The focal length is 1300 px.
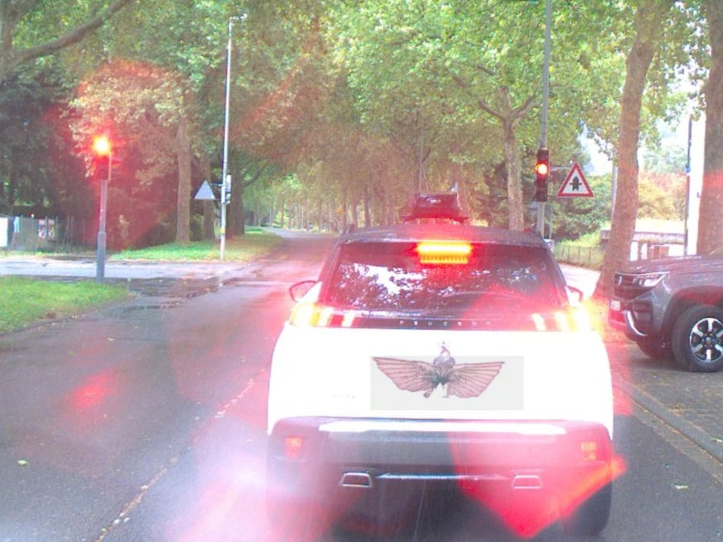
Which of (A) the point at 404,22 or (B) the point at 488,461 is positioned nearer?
(B) the point at 488,461

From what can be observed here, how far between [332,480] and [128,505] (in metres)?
1.52

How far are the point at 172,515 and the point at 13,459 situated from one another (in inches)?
114

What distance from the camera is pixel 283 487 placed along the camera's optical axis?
631 cm

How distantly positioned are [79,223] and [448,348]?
6852 cm

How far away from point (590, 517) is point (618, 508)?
14 cm

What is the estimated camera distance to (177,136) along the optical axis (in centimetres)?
6194

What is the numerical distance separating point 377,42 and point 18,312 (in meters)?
29.6

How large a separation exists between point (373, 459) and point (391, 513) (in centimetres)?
25

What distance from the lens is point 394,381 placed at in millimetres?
6169

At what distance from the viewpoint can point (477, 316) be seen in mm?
6123

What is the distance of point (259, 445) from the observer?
628 centimetres

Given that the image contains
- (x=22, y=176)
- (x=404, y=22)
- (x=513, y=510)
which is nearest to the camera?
(x=513, y=510)

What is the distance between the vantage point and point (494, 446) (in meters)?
6.12

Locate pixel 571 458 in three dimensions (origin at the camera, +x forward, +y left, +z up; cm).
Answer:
(618, -101, -86)

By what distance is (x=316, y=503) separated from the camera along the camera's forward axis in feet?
20.4

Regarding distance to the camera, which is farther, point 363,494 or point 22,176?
point 22,176

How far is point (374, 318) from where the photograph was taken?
6.15 metres

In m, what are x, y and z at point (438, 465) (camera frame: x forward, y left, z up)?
(6.12, -0.36, -0.87)

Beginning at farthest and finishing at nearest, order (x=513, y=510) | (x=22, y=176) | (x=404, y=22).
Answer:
(x=22, y=176)
(x=404, y=22)
(x=513, y=510)

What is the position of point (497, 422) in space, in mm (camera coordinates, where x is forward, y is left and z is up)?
(6137, -645, -685)

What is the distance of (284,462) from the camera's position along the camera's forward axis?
627cm
